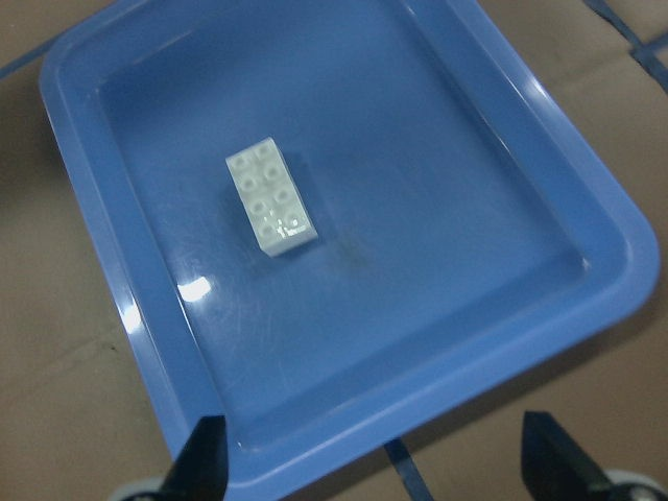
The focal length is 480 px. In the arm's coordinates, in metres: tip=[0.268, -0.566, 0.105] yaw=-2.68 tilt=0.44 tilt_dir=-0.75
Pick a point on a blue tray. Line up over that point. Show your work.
Blue tray: pixel (481, 244)
Where the gripper would land: (389, 421)
Offset right in the picture: about 0.056 m
Offset up in the picture: about 0.094 m
Picture right, in the arm's axes = (cos(yaw), sin(yaw)) = (cos(-2.68), sin(-2.68)) = (-0.895, -0.445)
Picture up, in the arm's axes = (-sin(yaw), cos(yaw)) = (0.445, -0.895)
Move = offset right * picture right + offset up * picture up = 0.056 * (-0.895, -0.445) + 0.094 * (0.445, -0.895) = (-0.008, -0.109) m
Target = tip + move = (0.268, -0.566) + (-0.008, -0.109) = (0.260, -0.675) m
Length of the move = sqrt((-0.008)^2 + (-0.109)^2) = 0.109 m
Lined up before moving (within 0.02 m)? 0.109 >= 0.02, so no
